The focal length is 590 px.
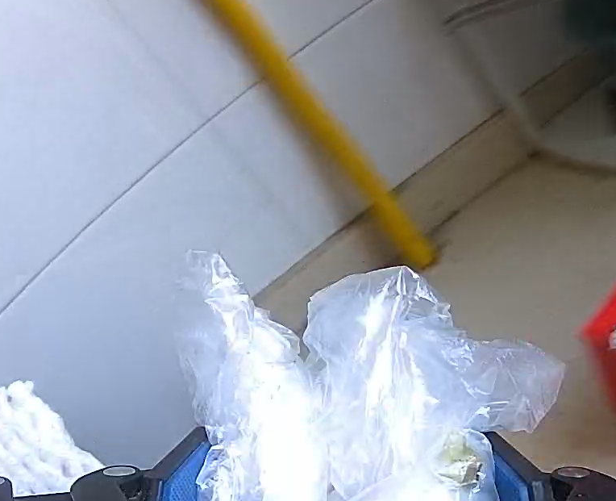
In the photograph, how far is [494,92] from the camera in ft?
1.42

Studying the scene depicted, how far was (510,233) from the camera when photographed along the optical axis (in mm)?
391

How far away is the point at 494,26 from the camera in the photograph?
397 millimetres

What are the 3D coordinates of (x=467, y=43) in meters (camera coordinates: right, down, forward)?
(0.113, -0.152, 0.413)

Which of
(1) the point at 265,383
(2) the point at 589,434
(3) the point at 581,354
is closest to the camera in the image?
(1) the point at 265,383

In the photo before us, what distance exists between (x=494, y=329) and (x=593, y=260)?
0.07 meters

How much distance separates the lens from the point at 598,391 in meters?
0.26

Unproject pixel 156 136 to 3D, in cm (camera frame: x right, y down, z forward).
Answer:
(-10.6, -8.0, 40.8)

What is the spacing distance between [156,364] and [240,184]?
0.16 metres

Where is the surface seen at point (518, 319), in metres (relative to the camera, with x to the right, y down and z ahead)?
(0.119, 0.038, 0.327)

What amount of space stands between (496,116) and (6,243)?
1.245 ft

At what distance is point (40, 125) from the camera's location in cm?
38.8

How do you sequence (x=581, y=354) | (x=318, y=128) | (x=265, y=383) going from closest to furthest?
1. (x=265, y=383)
2. (x=581, y=354)
3. (x=318, y=128)

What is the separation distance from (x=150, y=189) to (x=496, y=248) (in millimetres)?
243

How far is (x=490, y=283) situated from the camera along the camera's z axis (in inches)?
14.40

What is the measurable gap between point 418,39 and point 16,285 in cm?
35.0

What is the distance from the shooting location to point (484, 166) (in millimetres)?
442

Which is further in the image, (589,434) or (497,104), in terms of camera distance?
(497,104)

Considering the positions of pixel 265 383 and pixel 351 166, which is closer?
pixel 265 383

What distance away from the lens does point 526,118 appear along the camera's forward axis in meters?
0.42

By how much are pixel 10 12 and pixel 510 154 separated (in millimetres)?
378

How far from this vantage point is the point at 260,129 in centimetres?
42.0
